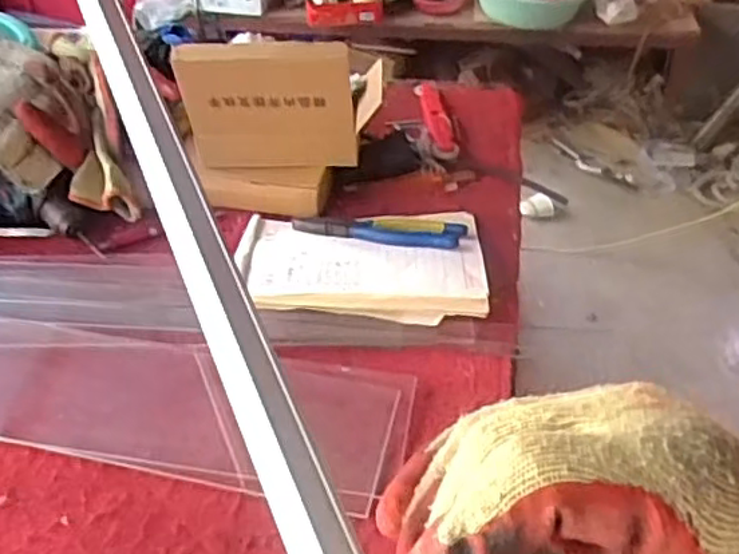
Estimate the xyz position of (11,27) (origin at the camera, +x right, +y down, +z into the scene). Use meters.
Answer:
(-0.486, -0.339, 1.061)

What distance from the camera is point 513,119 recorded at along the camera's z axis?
1.031 metres

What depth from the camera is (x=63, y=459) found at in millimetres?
684

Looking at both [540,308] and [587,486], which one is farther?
[540,308]

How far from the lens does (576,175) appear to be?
93.11 inches

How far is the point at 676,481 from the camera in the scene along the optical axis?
221 millimetres

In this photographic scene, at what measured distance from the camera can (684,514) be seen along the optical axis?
221 millimetres

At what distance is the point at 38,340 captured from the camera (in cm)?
77.7

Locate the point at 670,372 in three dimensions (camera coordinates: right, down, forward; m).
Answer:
(0.724, 0.230, 1.883)

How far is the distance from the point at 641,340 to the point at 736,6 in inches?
48.23

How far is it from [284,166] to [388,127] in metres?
0.207

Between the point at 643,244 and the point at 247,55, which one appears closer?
the point at 247,55

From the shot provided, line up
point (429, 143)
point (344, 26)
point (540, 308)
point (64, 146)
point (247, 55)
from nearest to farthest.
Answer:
point (247, 55)
point (64, 146)
point (429, 143)
point (540, 308)
point (344, 26)

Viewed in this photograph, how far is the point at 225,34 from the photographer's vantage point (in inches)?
99.89

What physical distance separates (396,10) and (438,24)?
14.4 cm

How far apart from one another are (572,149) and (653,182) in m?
0.291

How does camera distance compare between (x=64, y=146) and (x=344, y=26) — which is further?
(x=344, y=26)

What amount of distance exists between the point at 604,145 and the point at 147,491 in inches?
84.64

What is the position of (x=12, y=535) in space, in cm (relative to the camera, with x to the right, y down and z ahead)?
(-29.0, 21.1, 63.6)

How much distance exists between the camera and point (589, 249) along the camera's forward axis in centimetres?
211.2

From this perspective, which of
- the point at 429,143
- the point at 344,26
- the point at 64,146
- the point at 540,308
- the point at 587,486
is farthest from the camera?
the point at 344,26

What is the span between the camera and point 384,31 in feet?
7.888

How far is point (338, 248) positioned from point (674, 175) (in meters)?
1.844
